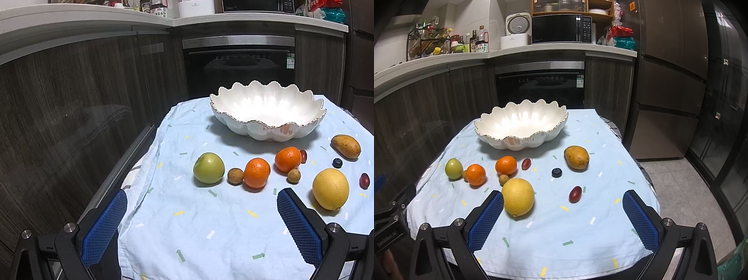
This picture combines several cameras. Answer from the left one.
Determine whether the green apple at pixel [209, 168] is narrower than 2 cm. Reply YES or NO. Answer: NO
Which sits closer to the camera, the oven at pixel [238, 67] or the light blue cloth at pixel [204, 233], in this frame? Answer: light blue cloth
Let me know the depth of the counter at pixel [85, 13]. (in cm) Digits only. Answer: 24.0
